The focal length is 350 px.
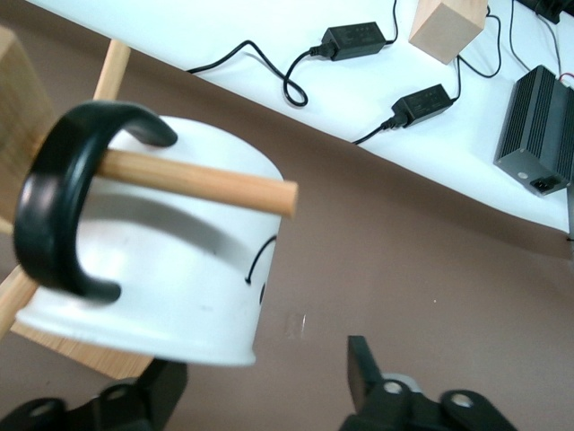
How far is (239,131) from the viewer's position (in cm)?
47.7

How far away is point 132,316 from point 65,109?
405mm

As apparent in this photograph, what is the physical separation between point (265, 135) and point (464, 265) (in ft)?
1.191

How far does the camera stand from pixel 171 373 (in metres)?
0.136

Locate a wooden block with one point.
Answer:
[447,27]

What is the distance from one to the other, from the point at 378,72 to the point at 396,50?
8.0cm

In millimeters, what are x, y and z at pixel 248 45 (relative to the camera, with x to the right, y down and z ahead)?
(-65, -276, 548)

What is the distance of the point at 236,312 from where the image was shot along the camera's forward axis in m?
0.132

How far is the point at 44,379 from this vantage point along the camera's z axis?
32.4 cm

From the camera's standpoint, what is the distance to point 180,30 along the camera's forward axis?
51.6cm

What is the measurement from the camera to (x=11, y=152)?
91 mm

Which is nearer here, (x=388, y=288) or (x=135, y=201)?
(x=135, y=201)

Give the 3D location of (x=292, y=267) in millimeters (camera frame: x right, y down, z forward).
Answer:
(4, 61, 442)

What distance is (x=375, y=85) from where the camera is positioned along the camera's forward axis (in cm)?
61.6

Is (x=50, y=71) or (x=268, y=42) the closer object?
(x=50, y=71)

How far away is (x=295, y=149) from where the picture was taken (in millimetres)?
498

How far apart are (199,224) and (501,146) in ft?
2.339
